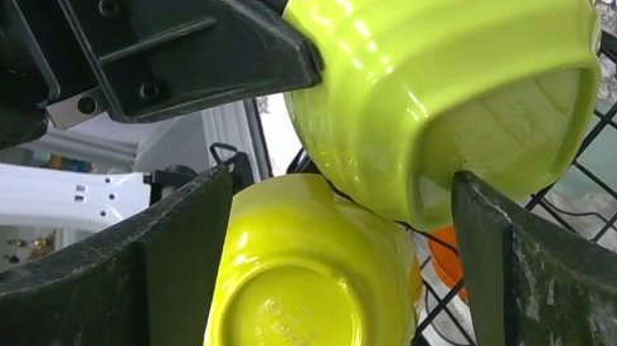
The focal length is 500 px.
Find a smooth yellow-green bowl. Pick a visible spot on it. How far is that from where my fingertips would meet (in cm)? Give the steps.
Where the fingertips would meet: pixel (338, 180), depth ~ 14.9 cm
Smooth yellow-green bowl: pixel (452, 24), depth ~ 12.4 cm
Forward = object depth - fingertip depth = 12.4 - 14.9 = -2.5 cm
Right of the fingertips ~ 3.0 cm
Down from the fingertips ~ -4.2 cm
Total distance = sqrt(forward**2 + right**2 + down**2) = sqrt((-2.5)**2 + 3.0**2 + (-4.2)**2) = 5.7 cm
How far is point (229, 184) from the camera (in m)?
0.148
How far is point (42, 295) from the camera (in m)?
0.062
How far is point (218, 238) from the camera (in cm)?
13.6
